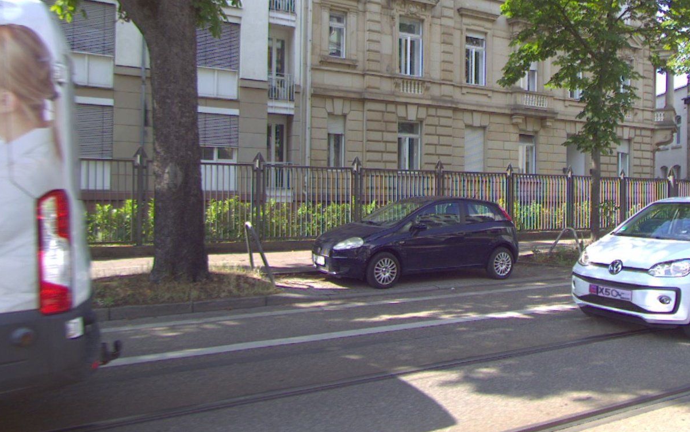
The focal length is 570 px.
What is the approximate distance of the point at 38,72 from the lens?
10.2ft

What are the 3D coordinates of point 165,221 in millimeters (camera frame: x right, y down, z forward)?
(-2520, 62, 8310)

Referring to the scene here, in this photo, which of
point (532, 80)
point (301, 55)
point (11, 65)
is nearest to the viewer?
point (11, 65)

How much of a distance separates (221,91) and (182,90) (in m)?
11.0

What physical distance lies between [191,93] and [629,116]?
25.0 m

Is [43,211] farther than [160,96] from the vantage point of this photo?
No

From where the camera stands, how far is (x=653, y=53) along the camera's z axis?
12.8 metres

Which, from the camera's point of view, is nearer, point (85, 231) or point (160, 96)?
point (85, 231)

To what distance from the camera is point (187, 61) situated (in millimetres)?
8369

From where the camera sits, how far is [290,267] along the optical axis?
1063 centimetres

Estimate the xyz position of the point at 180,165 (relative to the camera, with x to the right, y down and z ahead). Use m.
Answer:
(-2.34, -0.70, 8.35)

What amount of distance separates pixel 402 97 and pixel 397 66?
1.48 m

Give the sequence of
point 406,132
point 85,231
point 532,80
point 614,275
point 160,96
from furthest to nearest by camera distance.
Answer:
point 532,80 → point 406,132 → point 160,96 → point 614,275 → point 85,231

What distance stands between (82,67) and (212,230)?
1017cm

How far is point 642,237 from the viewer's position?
618cm

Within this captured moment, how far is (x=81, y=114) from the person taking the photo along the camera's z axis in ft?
10.5

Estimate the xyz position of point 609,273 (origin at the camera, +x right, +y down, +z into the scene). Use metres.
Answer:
(2.90, 0.61, 6.01)

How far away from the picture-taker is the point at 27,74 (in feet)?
10.1

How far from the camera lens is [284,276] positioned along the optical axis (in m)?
9.94

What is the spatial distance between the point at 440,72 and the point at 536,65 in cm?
544

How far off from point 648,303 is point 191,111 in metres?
6.55

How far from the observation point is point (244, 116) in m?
19.2

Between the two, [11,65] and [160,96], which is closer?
[11,65]
